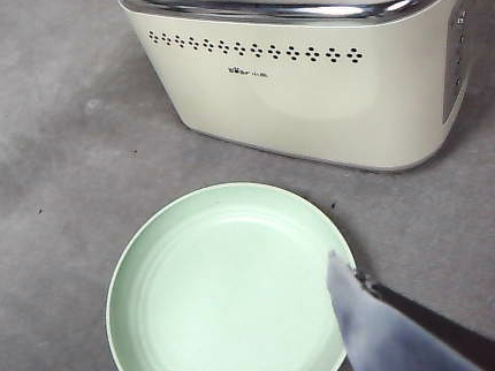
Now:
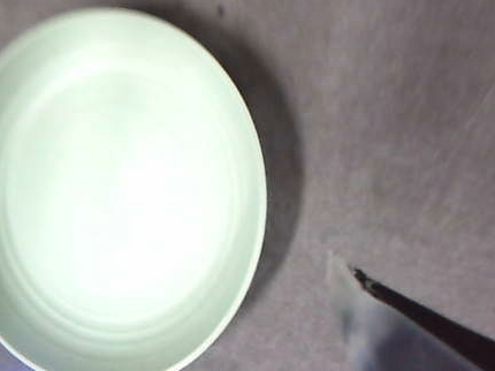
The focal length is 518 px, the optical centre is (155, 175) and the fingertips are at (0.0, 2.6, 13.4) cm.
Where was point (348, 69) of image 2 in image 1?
[414, 254]
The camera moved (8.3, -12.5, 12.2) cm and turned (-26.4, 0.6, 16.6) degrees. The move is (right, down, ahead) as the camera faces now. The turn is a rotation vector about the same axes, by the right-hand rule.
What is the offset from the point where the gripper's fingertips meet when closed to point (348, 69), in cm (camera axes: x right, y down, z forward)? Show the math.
Same point in image 1: (414, 254)
Lens distortion: small
With the camera's turn undone = (414, 254) rotated by (26.4, -0.6, -16.6) degrees = (402, -72)
Shift in y = -72 − 69 = -141 px
Pixels from centre = -72 − 175 = -247 px
Depth = (focal length × move down − pixels from centre × move ahead) ÷ shift = (518 × (-12.5) − (-247) × 12.2) ÷ (-141) = (-6475 − (-3013.4)) ÷ (-141) = -3461.6 ÷ (-141) = 24.6 cm
Right of the camera = (x − centre x) × depth ÷ focal length = (348 − 155) × 24.6 ÷ 518 = 9.2 cm
Down from the camera = (y − centre y) × depth ÷ focal length = (69 − 175) × 24.6 ÷ 518 = -5.0 cm
Offset = (right, down, depth) − fingertips = (9.2, -5.0, 24.6) − (0.0, 2.6, 13.4) = (9.2, -7.6, 11.2) cm
Between the fingers? no
